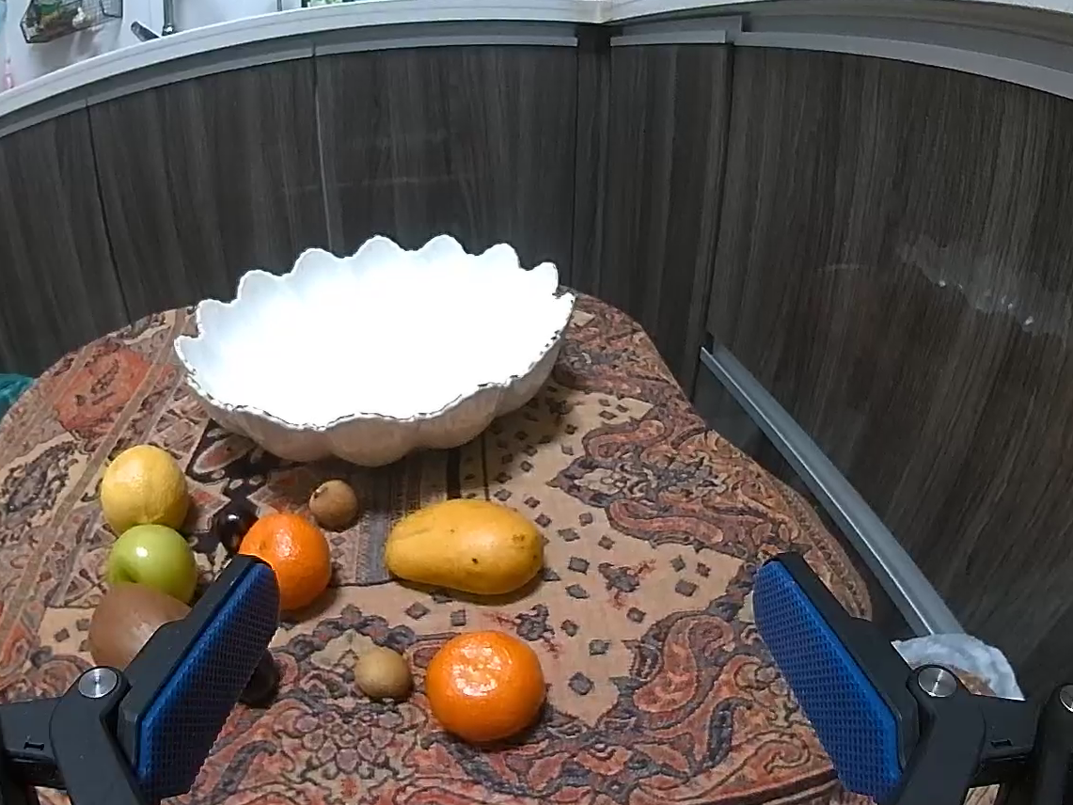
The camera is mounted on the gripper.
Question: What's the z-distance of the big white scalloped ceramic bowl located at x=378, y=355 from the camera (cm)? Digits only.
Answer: 45.9

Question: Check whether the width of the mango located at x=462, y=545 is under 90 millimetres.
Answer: Yes.

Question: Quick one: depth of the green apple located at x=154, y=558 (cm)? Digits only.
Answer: 22.7

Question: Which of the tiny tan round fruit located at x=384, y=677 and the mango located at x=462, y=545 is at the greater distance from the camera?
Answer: mango

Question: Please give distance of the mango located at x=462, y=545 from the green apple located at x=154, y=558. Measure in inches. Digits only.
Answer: 5.9

